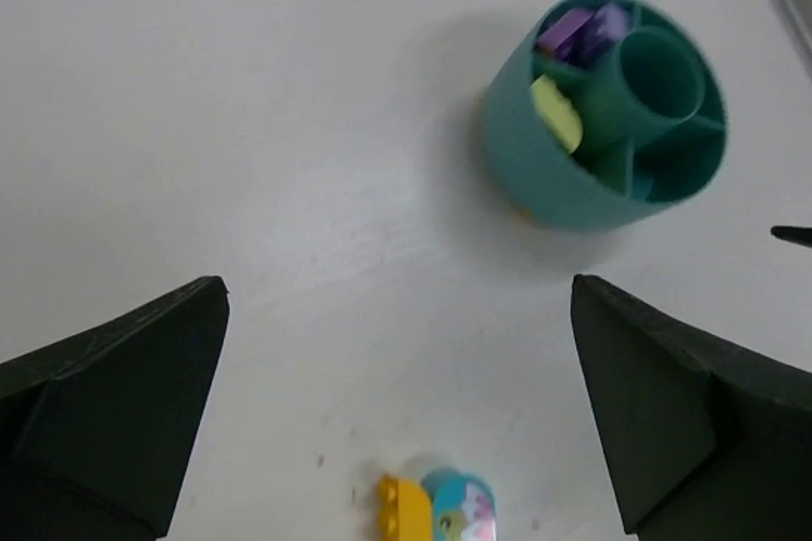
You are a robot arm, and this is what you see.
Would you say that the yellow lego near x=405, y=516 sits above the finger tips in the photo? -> No.
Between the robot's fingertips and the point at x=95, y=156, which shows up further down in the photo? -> The robot's fingertips.
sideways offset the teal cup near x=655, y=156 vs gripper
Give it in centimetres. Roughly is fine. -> 18 centimetres to the right.
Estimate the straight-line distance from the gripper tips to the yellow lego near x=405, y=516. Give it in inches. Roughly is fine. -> 9 inches.
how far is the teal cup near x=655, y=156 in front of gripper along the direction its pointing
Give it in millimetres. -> 222 millimetres.
